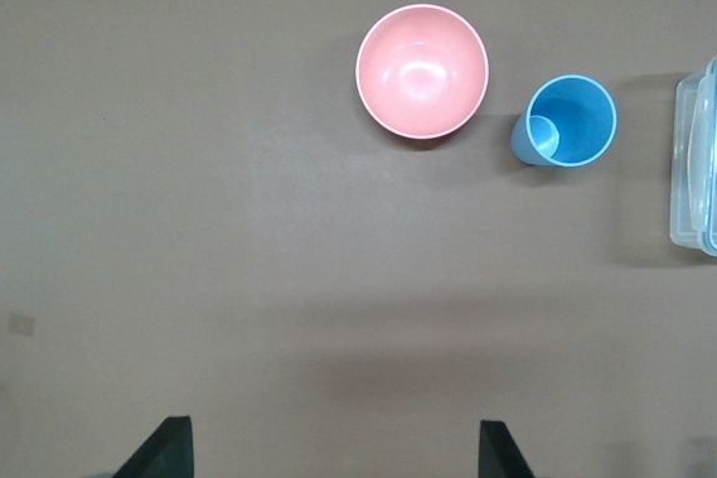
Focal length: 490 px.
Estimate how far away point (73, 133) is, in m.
0.553
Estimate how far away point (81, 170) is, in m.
0.555
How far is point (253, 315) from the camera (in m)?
0.563
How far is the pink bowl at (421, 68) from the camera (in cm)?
49.7
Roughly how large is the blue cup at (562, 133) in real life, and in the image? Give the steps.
Actual span ≈ 8.8 cm
Edge pixels: (542, 165), (596, 82)
Apparent span = √((596 - 542)² + (165 - 82)²) = 99 px
